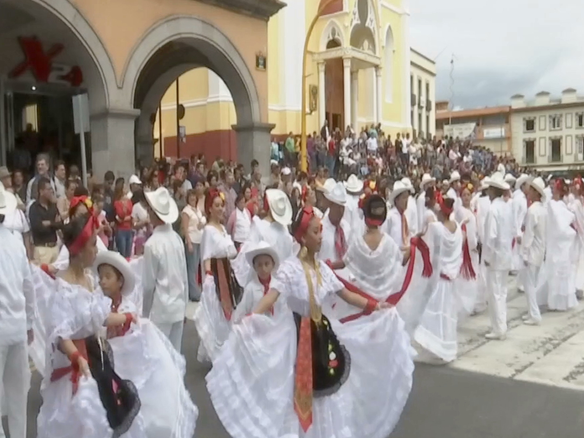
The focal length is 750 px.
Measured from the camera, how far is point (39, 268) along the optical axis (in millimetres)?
5696

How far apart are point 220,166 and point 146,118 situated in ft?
22.8

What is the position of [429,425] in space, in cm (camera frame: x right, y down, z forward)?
(114, 172, 619)

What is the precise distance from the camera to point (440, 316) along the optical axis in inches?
334

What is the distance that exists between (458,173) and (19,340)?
917 inches

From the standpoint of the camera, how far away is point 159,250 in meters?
7.02

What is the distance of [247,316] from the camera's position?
191 inches

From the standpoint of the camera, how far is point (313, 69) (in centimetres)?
3125

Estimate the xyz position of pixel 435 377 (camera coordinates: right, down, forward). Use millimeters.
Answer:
(1480, 1650, 7751)

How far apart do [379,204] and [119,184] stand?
619 cm

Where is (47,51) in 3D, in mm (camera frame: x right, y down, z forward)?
(-6034, -4122, 18253)

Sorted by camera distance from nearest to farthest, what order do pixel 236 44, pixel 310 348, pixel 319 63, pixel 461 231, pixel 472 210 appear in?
pixel 310 348, pixel 461 231, pixel 472 210, pixel 236 44, pixel 319 63

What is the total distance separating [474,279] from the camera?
33.0 ft

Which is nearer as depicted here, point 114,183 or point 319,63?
point 114,183

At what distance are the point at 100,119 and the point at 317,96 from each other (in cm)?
1720

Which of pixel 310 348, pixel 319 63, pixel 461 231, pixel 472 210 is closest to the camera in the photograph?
pixel 310 348

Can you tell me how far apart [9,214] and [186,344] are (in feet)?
14.4

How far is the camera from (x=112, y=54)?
47.7 ft

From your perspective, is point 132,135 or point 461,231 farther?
point 132,135

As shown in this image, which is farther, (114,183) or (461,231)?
(114,183)

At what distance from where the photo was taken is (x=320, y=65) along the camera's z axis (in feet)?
102

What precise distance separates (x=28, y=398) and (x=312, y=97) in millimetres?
24941

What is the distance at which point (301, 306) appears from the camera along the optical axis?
488 centimetres
